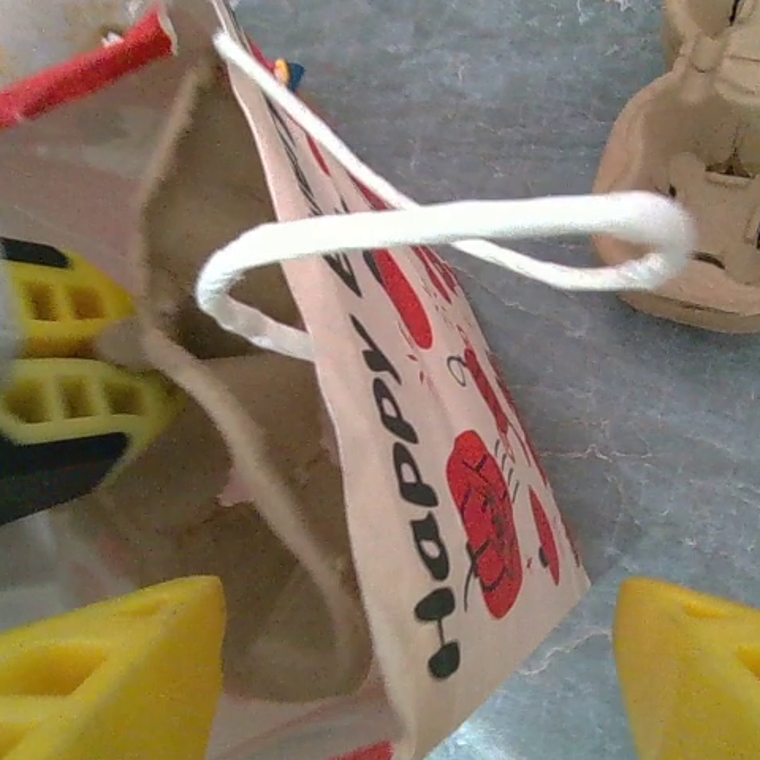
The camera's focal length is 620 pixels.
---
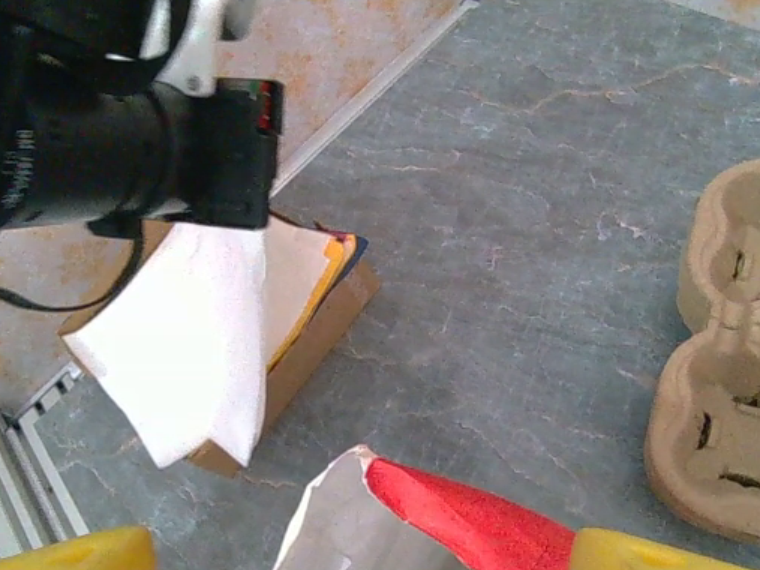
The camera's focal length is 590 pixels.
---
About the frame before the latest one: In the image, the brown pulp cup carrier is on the right.
